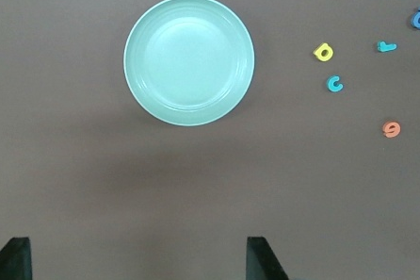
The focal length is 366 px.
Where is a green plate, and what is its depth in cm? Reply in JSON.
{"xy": [189, 61], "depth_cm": 57.1}
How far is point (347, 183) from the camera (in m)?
0.621
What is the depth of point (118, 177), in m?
0.617
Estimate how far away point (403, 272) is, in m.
0.658
